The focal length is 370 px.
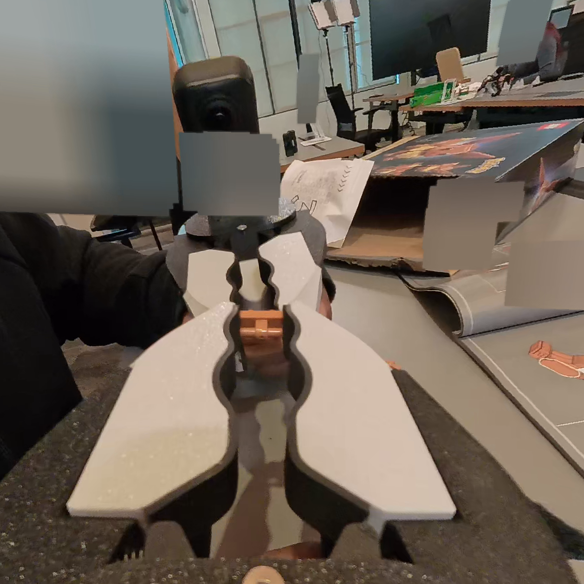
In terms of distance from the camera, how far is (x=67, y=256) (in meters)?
0.36

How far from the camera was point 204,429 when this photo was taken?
0.241 feet

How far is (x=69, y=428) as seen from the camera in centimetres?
7.1

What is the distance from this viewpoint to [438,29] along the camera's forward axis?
3.37 m

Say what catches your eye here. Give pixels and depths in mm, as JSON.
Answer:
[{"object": "opened cardboard box", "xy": [457, 154], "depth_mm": 525}]

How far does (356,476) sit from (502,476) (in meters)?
0.03

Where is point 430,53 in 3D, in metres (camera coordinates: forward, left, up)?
(4.856, -1.558, 2.680)

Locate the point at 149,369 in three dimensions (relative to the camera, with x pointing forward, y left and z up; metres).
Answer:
(0.089, 0.036, -0.021)

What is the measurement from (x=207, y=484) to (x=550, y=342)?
0.945 feet

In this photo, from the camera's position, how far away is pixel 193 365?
0.09m

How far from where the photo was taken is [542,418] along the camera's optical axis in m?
0.22

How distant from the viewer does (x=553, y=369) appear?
252 millimetres

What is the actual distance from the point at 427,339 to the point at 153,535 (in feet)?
0.94

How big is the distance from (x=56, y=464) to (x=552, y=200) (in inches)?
24.30

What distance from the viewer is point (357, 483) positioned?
65 mm
